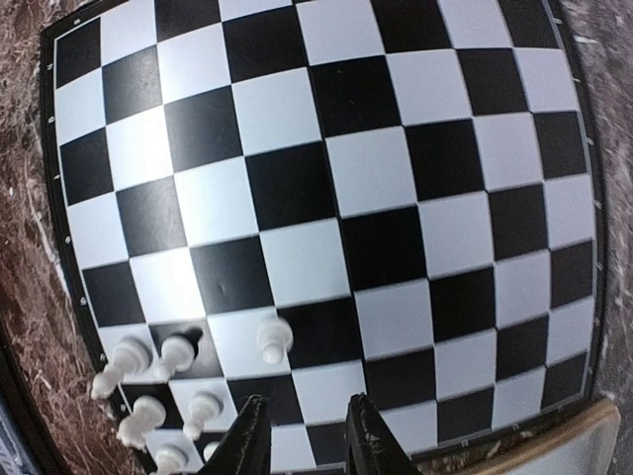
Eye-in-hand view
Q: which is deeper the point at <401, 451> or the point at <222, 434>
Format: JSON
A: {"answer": "point at <222, 434>"}
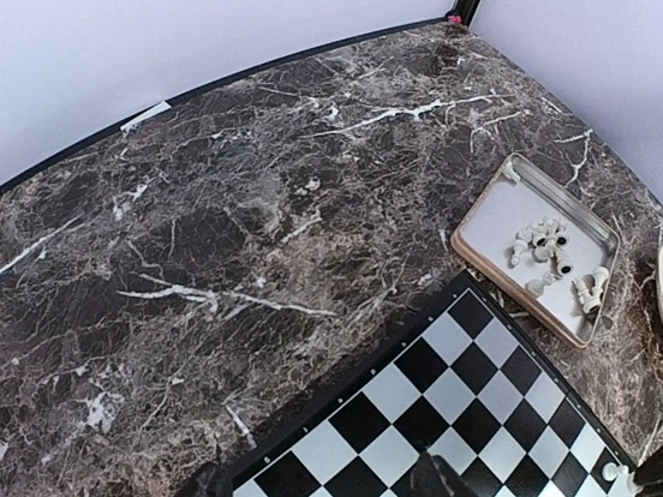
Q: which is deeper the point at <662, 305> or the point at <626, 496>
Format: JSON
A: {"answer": "point at <662, 305>"}
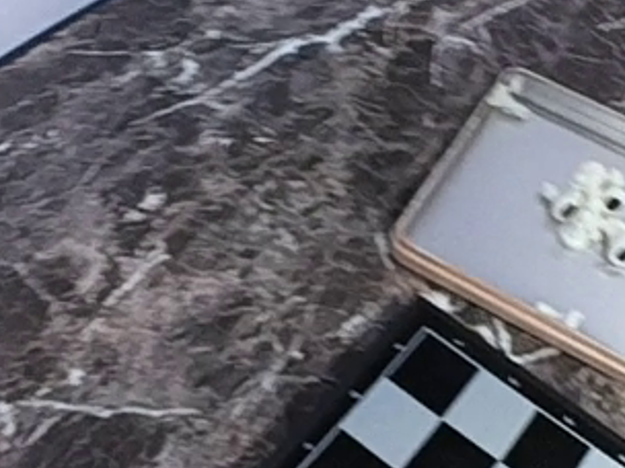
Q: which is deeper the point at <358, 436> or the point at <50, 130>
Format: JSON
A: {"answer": "point at <50, 130>"}
